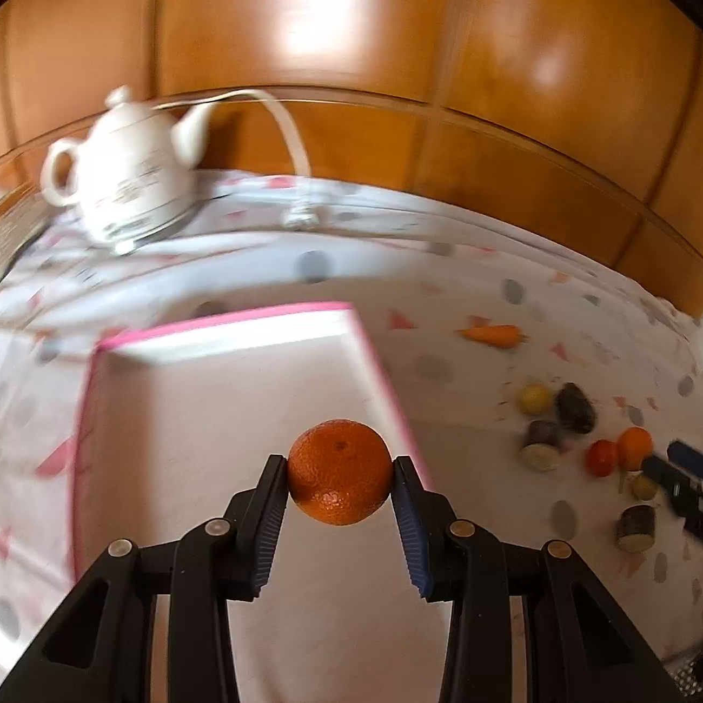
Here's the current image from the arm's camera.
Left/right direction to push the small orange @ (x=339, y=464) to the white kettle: left.
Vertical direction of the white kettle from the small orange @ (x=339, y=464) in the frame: up
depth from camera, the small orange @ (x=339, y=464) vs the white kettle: closer
